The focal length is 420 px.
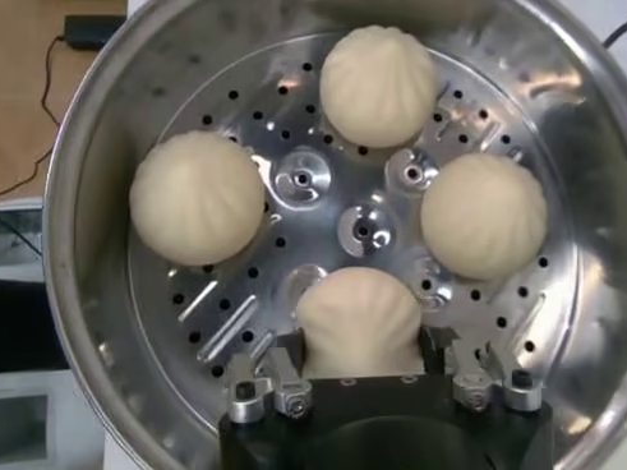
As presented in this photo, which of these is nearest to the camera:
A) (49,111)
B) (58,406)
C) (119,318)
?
(119,318)

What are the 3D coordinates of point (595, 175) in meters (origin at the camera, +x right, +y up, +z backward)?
(0.158, 0.033, -0.224)

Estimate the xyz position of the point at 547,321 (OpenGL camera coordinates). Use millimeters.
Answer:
(139, -51, -239)

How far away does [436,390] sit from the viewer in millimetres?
152

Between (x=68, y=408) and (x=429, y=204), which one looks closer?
(x=429, y=204)

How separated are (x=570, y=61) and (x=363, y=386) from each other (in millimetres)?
204

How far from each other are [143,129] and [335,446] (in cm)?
20.4

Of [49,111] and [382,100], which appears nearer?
[382,100]

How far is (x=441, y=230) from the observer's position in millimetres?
236

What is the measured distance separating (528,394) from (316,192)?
0.167m

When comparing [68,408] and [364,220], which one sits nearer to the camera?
[364,220]

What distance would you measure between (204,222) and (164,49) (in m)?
0.096

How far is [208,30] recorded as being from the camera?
0.245 m

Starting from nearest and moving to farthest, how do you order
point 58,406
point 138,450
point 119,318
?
point 138,450, point 119,318, point 58,406

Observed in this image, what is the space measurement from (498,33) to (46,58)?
1.494m

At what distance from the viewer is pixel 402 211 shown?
0.859 ft

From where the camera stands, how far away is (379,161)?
0.882ft

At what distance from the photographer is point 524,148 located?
0.256 metres

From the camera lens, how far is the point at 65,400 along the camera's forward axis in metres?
0.841

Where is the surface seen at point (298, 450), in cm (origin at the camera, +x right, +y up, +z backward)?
(-0.5, -6.6, -12.8)

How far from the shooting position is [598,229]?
22.4 cm

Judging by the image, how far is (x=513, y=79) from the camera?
253 millimetres

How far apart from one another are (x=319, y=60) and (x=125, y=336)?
20.3 centimetres
